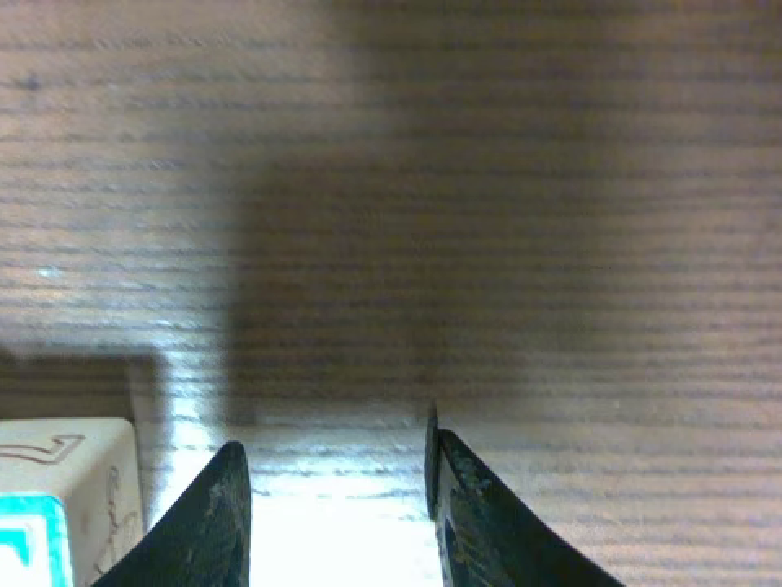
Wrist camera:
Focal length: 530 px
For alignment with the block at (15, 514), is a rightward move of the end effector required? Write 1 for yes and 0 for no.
0

